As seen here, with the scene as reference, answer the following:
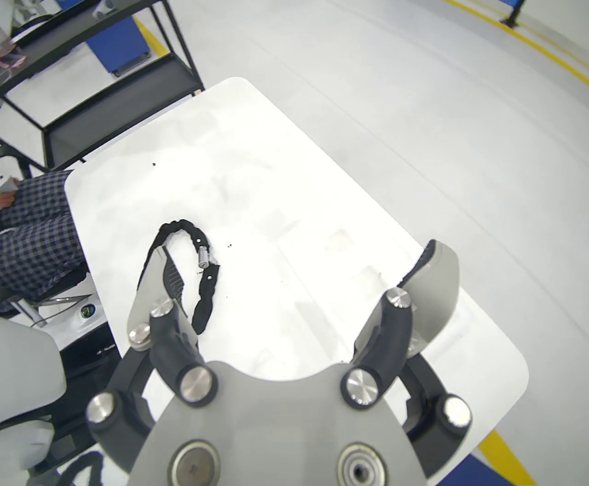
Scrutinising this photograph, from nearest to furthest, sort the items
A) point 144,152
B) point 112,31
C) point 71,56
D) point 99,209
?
point 99,209, point 144,152, point 112,31, point 71,56

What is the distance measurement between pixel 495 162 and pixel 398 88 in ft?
2.561

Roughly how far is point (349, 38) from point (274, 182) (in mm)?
1955

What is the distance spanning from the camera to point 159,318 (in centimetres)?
8.3

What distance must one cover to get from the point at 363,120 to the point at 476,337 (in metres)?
1.363

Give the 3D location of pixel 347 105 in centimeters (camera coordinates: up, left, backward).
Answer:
(85.1, -39.8, -143.7)

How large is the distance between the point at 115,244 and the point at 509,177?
5.883 ft

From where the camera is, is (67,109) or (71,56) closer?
(67,109)

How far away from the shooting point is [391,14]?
1.801 meters

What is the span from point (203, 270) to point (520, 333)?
1315 mm

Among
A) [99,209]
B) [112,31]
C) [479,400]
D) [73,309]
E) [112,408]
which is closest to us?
[112,408]

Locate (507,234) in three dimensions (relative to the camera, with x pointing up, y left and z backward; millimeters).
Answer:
(-5, -1110, -1030)

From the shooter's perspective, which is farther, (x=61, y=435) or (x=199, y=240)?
(x=61, y=435)

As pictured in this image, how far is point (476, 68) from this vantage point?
147.5cm

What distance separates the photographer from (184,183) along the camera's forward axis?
53.6cm

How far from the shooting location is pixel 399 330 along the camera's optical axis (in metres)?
0.072

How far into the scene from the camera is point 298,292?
1.398 ft

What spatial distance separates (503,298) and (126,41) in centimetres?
292.0

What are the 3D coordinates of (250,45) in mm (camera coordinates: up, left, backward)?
(1556, 303, -1761)

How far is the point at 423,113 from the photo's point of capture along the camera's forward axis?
1.355 m

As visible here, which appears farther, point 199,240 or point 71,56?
point 71,56

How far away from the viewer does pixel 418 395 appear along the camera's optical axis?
0.076 metres

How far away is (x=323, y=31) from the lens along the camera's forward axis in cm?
175.9
